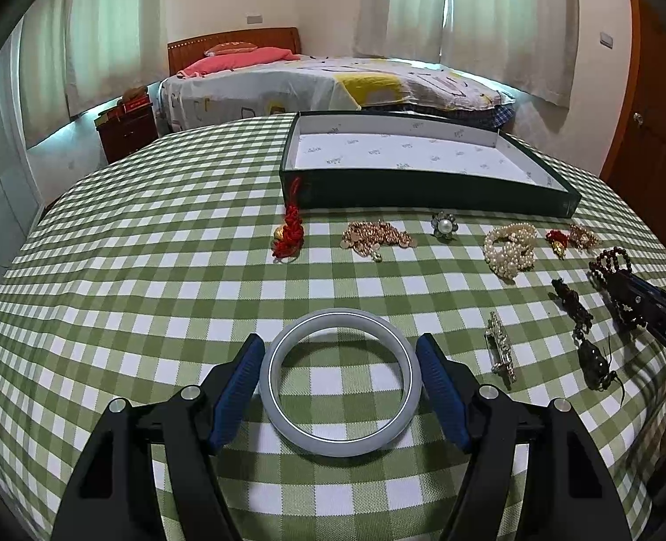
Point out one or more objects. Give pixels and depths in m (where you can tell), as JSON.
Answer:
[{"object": "pale bangle", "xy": [338, 444]}, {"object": "checked tabletop", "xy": [164, 272], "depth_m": 0.169}]

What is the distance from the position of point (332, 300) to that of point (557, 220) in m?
0.27

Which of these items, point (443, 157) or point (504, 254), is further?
point (443, 157)

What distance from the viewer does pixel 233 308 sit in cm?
15.0

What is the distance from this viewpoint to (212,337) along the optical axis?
135 millimetres

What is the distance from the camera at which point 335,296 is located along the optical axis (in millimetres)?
157

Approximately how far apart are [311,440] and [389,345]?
0.183ft

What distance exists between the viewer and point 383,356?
129 mm

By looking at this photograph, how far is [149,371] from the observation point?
0.385 ft

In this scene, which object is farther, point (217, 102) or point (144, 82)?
point (144, 82)

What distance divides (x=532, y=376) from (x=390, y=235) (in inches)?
5.29

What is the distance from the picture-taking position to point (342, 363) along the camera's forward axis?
12.7 cm

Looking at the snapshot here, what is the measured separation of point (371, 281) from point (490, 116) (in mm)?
1457

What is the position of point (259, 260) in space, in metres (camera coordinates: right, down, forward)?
(-0.049, -0.006, 0.177)

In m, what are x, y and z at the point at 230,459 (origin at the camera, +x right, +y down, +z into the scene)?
(-0.046, 0.082, 0.091)

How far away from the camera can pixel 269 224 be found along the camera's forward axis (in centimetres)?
20.5

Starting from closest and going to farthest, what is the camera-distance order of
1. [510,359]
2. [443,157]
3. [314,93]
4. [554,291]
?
[510,359], [554,291], [443,157], [314,93]

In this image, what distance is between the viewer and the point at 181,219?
0.21 m
